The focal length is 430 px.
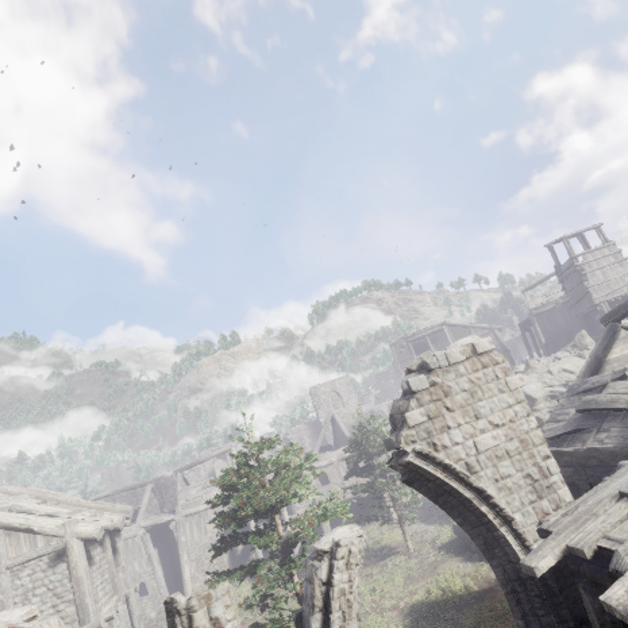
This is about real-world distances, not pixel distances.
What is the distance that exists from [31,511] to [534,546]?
17.3 metres

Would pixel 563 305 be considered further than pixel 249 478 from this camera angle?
Yes

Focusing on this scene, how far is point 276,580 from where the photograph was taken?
13.4 metres

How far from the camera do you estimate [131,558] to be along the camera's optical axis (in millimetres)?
30579

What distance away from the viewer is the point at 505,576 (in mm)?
7873

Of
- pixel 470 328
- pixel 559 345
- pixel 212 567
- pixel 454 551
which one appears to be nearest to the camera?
pixel 454 551

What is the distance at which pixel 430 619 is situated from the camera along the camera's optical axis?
15975 mm

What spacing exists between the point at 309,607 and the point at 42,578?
13.4 metres

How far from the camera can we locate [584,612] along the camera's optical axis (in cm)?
777

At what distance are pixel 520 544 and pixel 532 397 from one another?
1709 centimetres

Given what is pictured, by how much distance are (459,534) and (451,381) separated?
1624 centimetres

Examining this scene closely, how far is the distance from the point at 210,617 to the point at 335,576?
192 cm

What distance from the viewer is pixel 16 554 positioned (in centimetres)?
1561

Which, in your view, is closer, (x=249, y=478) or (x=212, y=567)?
(x=249, y=478)

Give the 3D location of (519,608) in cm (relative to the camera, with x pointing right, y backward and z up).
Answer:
(373, -773, -534)

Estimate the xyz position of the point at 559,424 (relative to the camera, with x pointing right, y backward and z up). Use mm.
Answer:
(6408, -11062, -2904)

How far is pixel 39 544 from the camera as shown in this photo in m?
15.8

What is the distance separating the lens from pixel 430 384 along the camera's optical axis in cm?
867

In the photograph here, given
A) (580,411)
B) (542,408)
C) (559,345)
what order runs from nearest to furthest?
(580,411)
(542,408)
(559,345)

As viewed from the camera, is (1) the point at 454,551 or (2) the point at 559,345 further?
(2) the point at 559,345

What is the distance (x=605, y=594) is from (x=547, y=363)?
23611 mm

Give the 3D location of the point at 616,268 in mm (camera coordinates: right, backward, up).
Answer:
(21947, -30629, 3246)

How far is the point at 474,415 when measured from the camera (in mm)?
8686
